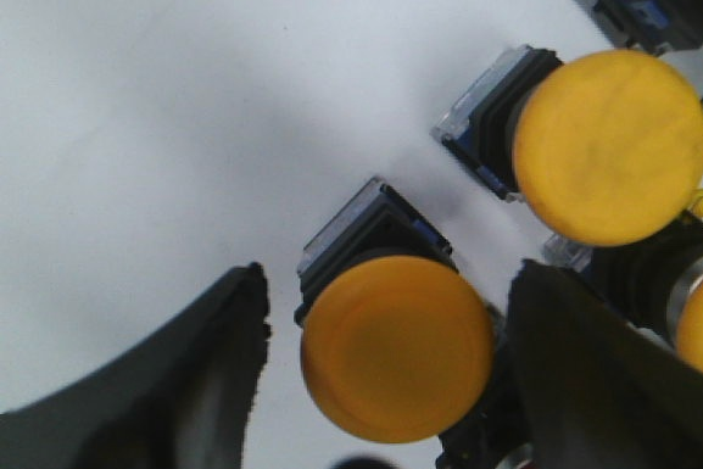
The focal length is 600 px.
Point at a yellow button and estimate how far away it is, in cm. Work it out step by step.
Pixel: (396, 344)
Edge pixels: (301, 349), (491, 349)
Span in pixels = 491 - 301 = 190 px
Real span: about 3.8 cm
Depth = focal length * real span / span in pixels = 600 * 3.8 / 190 = 12.0 cm
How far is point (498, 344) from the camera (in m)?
0.18
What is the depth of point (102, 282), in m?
0.18
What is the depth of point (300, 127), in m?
0.18
